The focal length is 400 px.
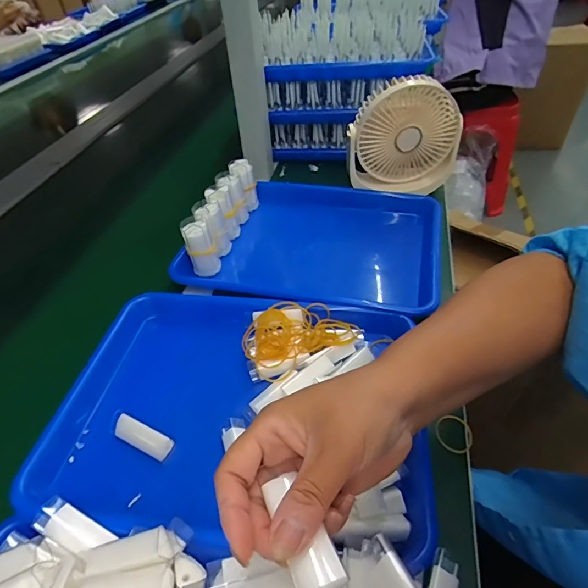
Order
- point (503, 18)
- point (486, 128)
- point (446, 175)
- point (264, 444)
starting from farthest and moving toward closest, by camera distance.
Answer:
point (486, 128), point (503, 18), point (446, 175), point (264, 444)

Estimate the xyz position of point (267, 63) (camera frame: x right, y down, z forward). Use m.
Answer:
(-0.042, -0.373, 0.644)

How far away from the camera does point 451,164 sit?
0.607m

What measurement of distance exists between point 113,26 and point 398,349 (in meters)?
1.868

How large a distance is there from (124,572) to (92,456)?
131 millimetres

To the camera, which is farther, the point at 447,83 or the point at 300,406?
the point at 447,83

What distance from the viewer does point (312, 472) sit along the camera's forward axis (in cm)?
19.0

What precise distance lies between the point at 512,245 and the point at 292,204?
17.83 inches

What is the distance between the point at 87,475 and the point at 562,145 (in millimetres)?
2889

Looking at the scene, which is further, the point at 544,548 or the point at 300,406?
the point at 544,548

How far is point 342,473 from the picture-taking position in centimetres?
19.1

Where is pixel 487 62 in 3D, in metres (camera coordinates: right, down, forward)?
(0.635, -0.757, 1.302)

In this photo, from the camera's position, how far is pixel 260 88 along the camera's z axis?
593 mm

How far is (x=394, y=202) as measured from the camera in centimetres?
59.0

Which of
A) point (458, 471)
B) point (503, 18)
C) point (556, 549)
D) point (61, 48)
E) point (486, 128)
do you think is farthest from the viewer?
point (486, 128)

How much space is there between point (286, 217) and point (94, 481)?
455 mm

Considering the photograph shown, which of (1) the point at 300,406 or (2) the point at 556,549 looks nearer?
(1) the point at 300,406

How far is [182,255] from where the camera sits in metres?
0.510

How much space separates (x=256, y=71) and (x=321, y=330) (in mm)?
394

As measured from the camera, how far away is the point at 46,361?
26.33 inches

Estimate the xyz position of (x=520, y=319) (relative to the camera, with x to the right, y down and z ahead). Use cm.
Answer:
(15.9, 1.8, 27.9)

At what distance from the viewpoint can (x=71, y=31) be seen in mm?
1394

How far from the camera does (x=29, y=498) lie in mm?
314
